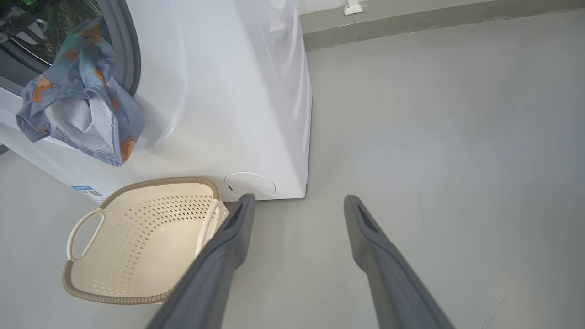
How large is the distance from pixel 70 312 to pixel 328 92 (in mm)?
816

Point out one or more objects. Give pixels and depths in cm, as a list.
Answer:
- grey gasket [123,50]: 25.5 cm

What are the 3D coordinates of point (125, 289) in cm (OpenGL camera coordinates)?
(-32.6, -24.5, -42.7)

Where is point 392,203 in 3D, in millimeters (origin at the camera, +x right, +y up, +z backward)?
(184, -70, -409)

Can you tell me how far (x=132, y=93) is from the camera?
30.4 cm

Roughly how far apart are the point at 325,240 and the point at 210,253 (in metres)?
0.356

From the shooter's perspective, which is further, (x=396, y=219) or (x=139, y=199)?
(x=139, y=199)

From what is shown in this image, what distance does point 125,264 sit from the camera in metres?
0.449

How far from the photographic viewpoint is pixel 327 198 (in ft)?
1.483

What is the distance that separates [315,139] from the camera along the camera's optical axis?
56.0cm

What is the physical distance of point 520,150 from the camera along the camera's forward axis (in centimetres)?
40.5

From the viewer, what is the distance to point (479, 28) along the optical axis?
68.3cm

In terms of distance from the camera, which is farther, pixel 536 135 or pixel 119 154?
pixel 536 135

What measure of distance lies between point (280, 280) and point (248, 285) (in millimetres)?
58

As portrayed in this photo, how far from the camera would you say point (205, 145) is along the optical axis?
13.80 inches

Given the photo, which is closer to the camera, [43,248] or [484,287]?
[484,287]

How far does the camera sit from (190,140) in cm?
34.4

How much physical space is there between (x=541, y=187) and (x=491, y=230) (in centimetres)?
12.7
